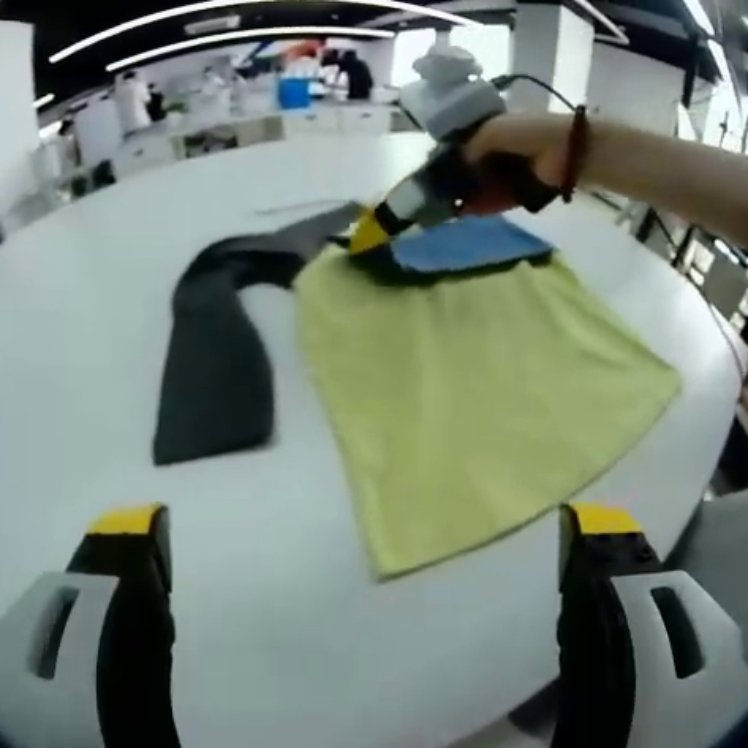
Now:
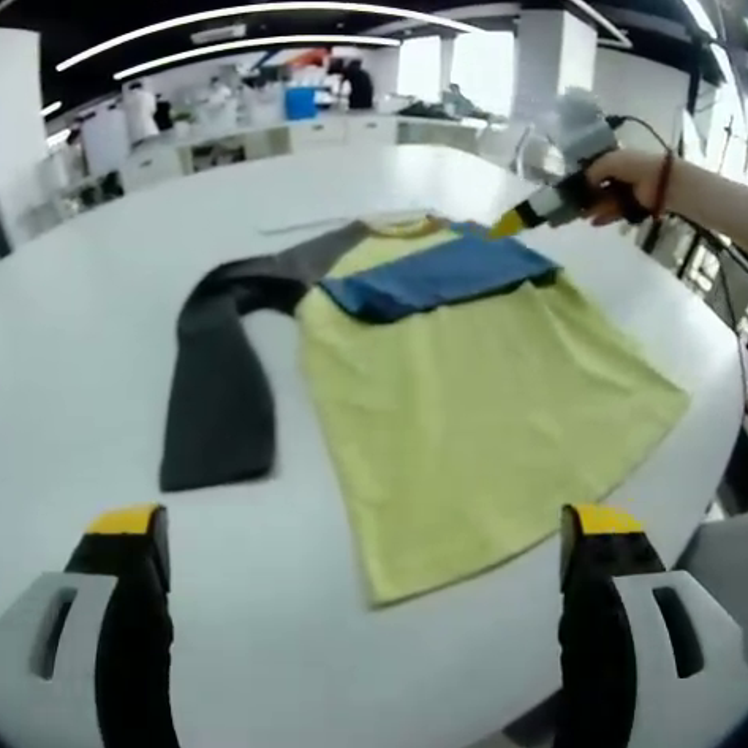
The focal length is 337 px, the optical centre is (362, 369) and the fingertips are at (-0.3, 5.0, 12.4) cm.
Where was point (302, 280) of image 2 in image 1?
[300, 254]
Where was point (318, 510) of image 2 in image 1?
[319, 479]
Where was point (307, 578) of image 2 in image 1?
[309, 549]
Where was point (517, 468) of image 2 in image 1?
[517, 440]
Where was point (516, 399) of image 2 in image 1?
[514, 372]
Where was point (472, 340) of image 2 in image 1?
[468, 316]
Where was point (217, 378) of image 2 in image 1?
[213, 351]
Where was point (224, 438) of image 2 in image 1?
[220, 409]
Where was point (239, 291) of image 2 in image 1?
[236, 266]
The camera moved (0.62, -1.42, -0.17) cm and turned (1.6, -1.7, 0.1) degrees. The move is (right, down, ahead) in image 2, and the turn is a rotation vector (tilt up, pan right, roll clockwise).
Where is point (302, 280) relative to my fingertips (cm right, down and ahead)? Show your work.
In image 1: (300, 254)
Lens distortion: too large to triangulate
Depth by eye ≈ 32.7 cm
Right of the camera ≈ -6.0 cm
Down from the camera ≈ -8.9 cm
Offset = (right, down, depth) − fingertips = (-6.0, -8.9, 32.7) − (-0.3, 5.0, 12.4) = (-5.7, -13.9, 20.3) cm
Is that point where the fingertips would close? no
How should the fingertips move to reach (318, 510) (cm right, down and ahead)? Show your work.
In image 1: (319, 479)
Lens distortion: too large to triangulate
Depth by eye ≈ 18.4 cm
Right of the camera ≈ -2.6 cm
Down from the camera ≈ 8.2 cm
Offset = (right, down, depth) − fingertips = (-2.6, 8.2, 18.4) − (-0.3, 5.0, 12.4) = (-2.3, 3.2, 6.0) cm
Is that point where the fingertips would close? no
